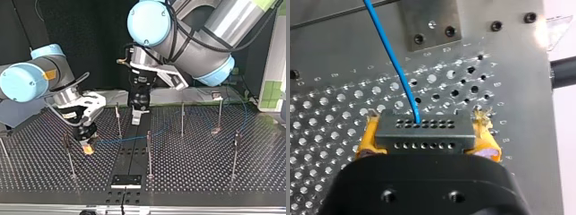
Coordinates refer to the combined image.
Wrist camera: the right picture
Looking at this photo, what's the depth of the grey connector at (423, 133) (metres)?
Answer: 0.115
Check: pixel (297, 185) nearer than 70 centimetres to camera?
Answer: yes
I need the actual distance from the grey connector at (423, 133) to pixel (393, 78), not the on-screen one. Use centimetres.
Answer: 17.2
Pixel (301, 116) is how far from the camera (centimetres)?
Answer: 29.8
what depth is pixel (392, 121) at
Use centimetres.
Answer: 12.4
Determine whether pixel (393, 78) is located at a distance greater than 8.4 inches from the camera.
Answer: yes
